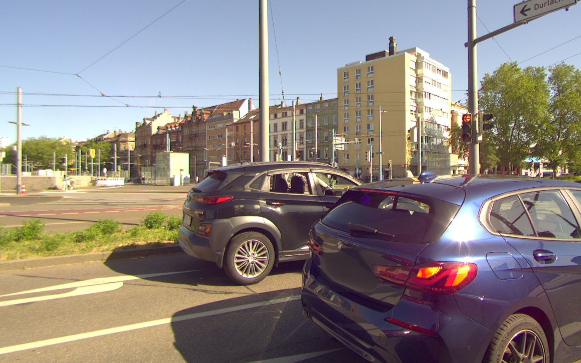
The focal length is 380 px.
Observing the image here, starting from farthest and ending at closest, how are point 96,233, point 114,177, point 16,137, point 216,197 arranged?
1. point 114,177
2. point 16,137
3. point 96,233
4. point 216,197

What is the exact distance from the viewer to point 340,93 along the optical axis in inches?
3053

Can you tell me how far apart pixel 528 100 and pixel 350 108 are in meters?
31.6

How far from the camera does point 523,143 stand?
70981mm

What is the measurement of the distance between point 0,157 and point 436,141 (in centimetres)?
6806

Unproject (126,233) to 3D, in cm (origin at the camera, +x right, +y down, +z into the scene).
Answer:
(-347, 105, 835)

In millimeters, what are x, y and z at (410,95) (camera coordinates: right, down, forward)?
(22552, -15561, 69737)

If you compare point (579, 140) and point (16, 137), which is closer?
point (16, 137)

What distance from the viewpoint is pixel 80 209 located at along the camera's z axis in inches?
586

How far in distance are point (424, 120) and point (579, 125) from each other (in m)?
24.2

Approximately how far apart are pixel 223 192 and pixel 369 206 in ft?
7.24

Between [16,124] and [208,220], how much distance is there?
29179 mm

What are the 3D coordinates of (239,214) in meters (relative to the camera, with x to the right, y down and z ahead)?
(-0.63, 0.40, 4.86)

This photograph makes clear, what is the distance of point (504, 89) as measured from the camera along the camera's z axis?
57463 millimetres

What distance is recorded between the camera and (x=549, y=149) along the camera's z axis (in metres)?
53.4

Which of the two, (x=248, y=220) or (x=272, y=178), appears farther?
(x=272, y=178)

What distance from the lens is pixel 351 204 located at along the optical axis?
316cm

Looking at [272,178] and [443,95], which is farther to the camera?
[443,95]

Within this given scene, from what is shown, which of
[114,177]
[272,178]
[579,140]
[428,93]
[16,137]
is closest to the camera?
[272,178]

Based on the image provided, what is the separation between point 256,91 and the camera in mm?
9703

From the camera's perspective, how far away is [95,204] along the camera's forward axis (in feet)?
57.0

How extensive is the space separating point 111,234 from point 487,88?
68.3m

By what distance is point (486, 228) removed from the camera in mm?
3684
